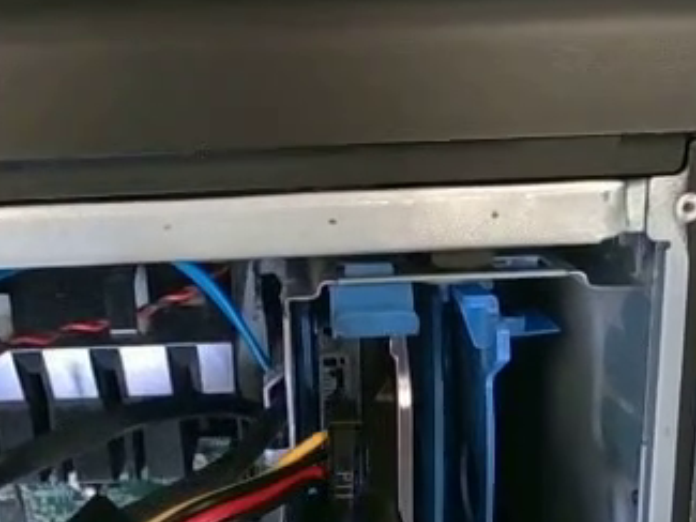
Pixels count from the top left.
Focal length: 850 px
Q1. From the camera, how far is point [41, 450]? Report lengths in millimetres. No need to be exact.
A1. I'd say 220 mm.

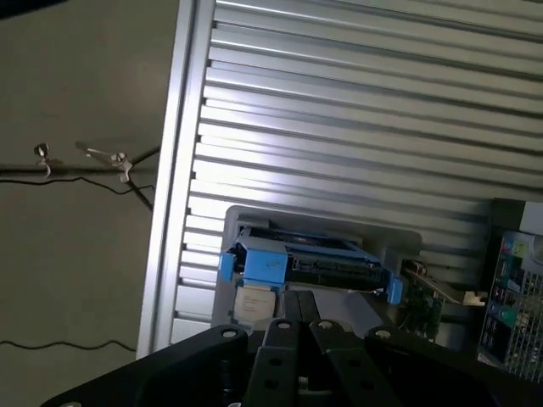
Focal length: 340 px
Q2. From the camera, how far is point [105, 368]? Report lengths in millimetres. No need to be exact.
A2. I'd say 1292 mm.

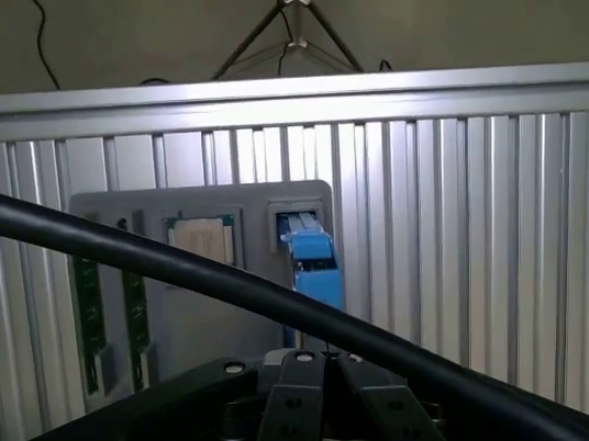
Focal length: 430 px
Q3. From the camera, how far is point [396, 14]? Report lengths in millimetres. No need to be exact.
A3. I'd say 1174 mm.

